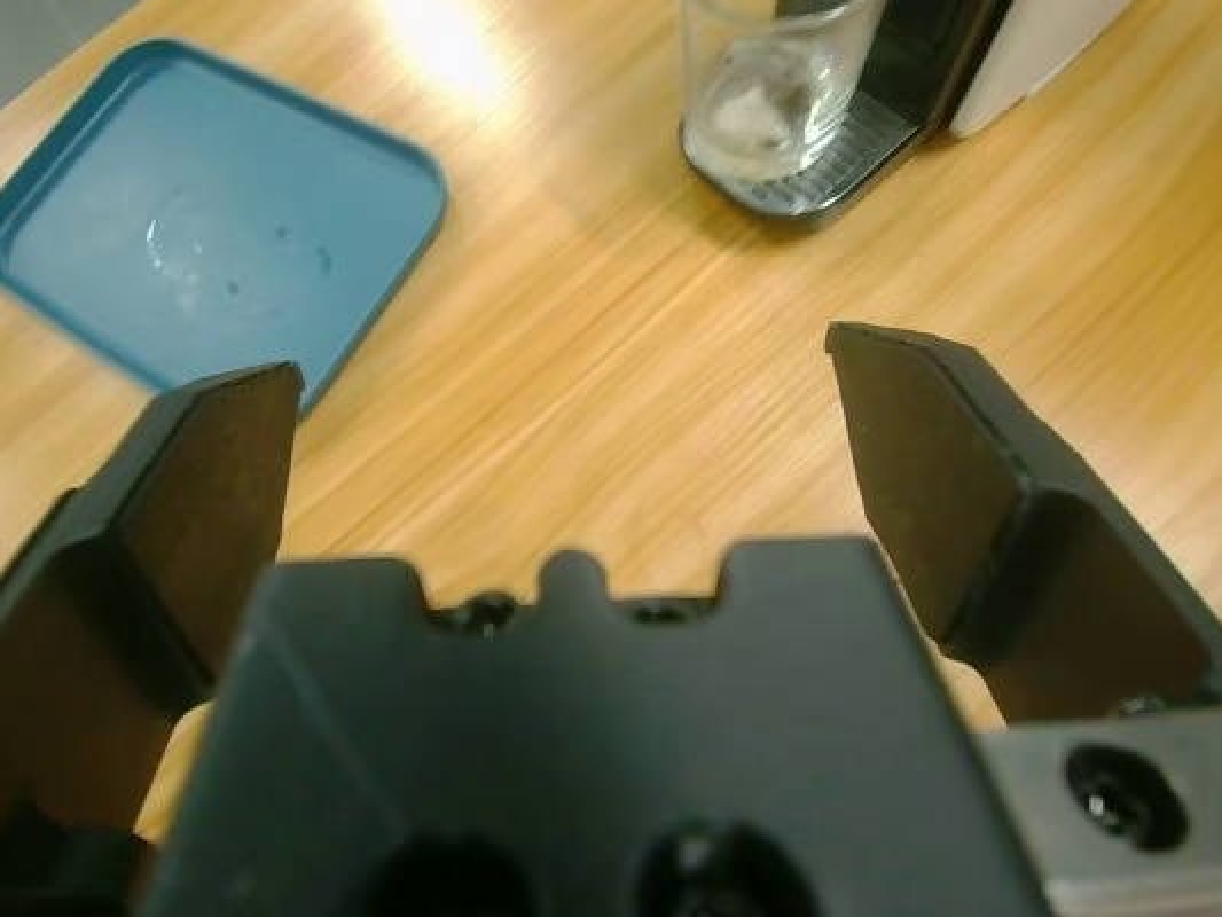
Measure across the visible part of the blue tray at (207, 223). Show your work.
True size: about 16.8 cm
Edge pixels: (112, 361), (299, 94)
Size in the image = sqrt((299 - 112)^2 + (361 - 94)^2) = 326 px
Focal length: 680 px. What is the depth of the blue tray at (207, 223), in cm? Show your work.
Distance = focal length * true size / size in the image = 680 * 16.8 / 326 = 35.0 cm
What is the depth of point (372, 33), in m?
0.380
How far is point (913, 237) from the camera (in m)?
0.294
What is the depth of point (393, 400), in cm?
30.8
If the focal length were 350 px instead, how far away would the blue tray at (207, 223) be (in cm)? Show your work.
Distance = focal length * true size / size in the image = 350 * 16.8 / 326 = 18.0 cm
